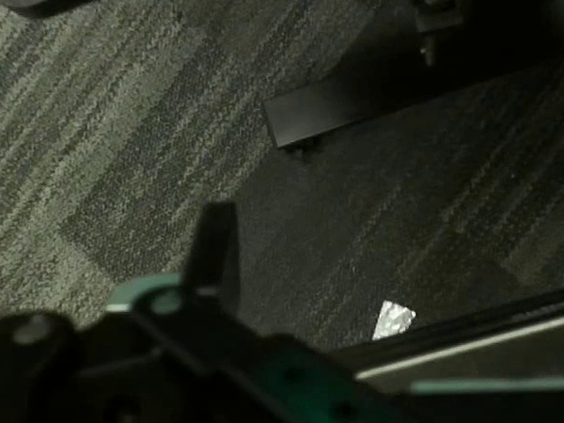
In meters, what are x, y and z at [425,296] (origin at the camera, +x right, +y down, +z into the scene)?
(0.197, 0.117, 0.937)

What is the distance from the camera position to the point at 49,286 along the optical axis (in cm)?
107.6

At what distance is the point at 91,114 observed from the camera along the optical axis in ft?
3.591

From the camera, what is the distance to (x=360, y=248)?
966 millimetres

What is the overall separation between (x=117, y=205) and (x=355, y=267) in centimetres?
37.6

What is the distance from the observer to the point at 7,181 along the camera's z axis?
1116mm

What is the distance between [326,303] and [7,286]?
0.498 m

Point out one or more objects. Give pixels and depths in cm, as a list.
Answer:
- floor [102,177]: 107.7 cm

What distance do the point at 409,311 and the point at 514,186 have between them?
224mm

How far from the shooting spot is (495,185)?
36.54 inches

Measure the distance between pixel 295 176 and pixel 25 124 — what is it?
448 millimetres

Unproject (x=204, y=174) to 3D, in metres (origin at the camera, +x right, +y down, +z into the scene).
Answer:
(-0.114, -0.055, 1.036)

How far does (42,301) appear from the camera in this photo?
1.074 metres

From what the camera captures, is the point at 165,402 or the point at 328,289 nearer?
the point at 165,402

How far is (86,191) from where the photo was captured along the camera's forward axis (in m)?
1.080

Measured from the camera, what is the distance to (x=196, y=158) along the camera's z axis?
3.418ft
